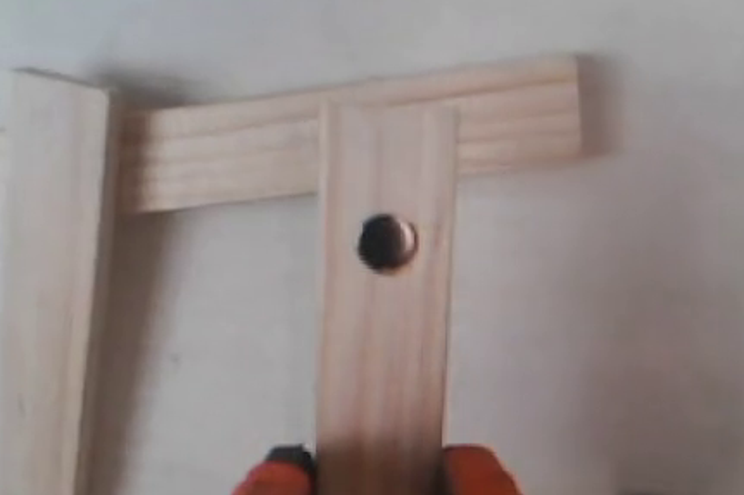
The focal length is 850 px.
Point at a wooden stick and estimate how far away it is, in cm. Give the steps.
Position in the image: (389, 162)
Endpoints: (317, 415), (442, 418)
Size in the image = sqrt((442 - 317)^2 + (418 - 415)^2) = 125 px
True size ≈ 1.5 cm
Depth = focal length * true size / size in the image = 850 * 1.5 / 125 = 10.2 cm
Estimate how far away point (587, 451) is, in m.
0.165
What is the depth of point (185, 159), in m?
0.154
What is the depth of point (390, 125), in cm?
9.9
